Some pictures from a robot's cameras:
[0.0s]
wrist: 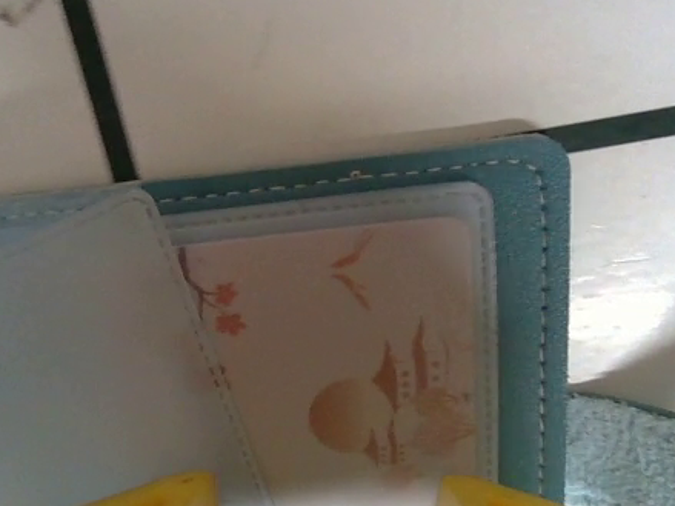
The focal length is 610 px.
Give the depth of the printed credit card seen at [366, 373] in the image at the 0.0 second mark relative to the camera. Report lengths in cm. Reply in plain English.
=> Around 9.0 cm.
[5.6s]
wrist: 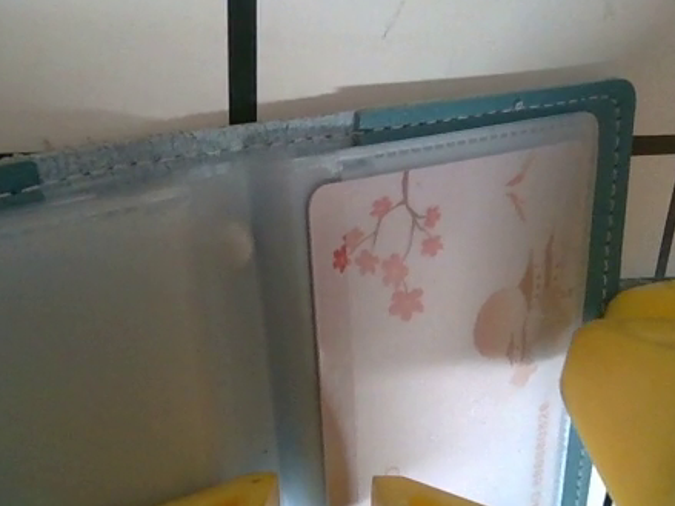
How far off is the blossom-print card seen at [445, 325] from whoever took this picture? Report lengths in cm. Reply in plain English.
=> The camera is 9.9 cm from the blossom-print card seen at [445, 325].
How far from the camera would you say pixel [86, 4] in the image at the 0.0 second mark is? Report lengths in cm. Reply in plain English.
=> Depth: 7.9 cm.
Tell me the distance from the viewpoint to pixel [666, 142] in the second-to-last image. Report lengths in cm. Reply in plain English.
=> It's roughly 8.5 cm from the lens.
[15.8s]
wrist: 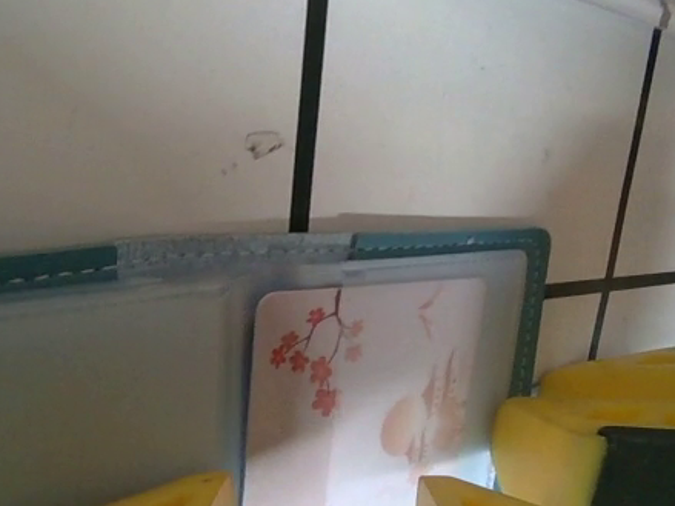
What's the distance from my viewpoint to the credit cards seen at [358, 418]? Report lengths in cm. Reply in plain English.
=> It's 11.9 cm away.
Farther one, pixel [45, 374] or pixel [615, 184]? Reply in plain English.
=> pixel [615, 184]
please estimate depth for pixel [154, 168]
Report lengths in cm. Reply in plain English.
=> It's about 8.8 cm away.
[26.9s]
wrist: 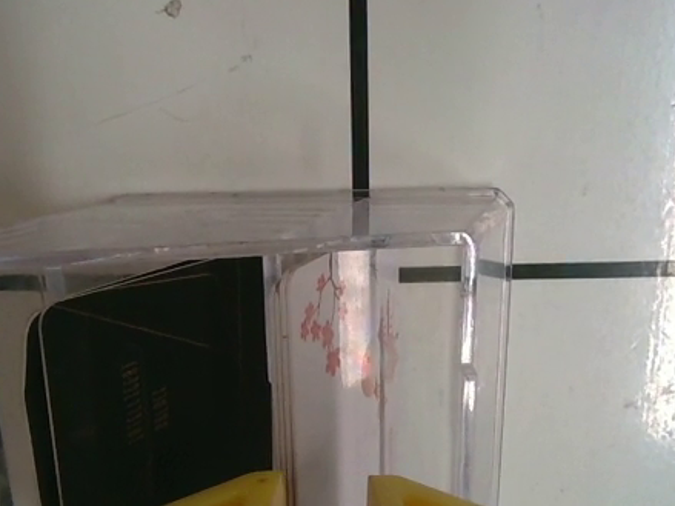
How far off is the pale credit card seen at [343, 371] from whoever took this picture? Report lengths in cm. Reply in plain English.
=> It's roughly 11.6 cm from the lens.
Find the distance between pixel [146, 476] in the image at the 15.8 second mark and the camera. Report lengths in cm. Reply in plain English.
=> About 9.7 cm from the camera.
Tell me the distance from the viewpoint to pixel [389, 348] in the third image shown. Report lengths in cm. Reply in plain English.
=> 12.1 cm from the camera.
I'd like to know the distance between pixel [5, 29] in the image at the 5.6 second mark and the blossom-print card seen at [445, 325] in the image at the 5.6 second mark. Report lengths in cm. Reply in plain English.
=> Roughly 7.3 cm.
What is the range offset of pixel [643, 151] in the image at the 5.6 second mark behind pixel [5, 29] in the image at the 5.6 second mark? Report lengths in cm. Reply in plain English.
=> Looks like 5.9 cm.
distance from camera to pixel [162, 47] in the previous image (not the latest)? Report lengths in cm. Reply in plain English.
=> I'd estimate 8.5 cm.
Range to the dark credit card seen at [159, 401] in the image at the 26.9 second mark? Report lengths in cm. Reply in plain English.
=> Close to 10.7 cm.
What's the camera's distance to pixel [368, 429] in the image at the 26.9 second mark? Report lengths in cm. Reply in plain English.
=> I'd estimate 12.9 cm.
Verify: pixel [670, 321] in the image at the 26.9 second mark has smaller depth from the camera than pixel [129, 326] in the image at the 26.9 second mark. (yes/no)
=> no
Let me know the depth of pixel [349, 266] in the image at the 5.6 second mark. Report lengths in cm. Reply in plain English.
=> Maybe 8.7 cm.
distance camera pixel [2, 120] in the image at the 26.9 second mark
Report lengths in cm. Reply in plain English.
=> Its depth is about 14.3 cm.
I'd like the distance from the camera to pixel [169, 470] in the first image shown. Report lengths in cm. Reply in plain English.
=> The depth is 9.3 cm.
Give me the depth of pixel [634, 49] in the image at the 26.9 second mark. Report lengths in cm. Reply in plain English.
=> It's 13.8 cm away.
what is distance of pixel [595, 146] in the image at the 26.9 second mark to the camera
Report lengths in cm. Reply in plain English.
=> Pixel [595, 146] in the image at the 26.9 second mark sits about 14.2 cm away.
